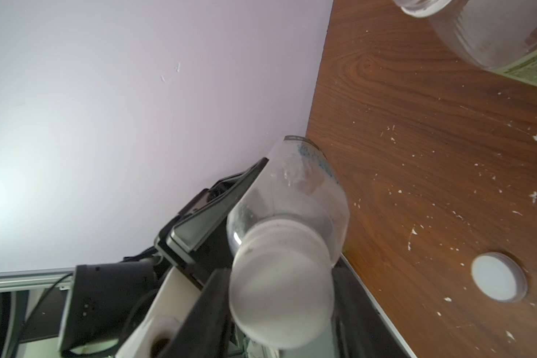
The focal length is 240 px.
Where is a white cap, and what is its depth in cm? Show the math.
Location: (281, 283)
Opposite edges: (229, 283), (332, 283)
Size in pixels = 332 − 229 = 103 px
Actual size ≈ 3.5 cm
Distance = focal length × actual size ÷ size in pixels = 240 × 3.5 ÷ 103 = 8.2 cm
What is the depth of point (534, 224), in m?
0.219
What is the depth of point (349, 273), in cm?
8.9
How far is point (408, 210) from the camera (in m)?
0.343
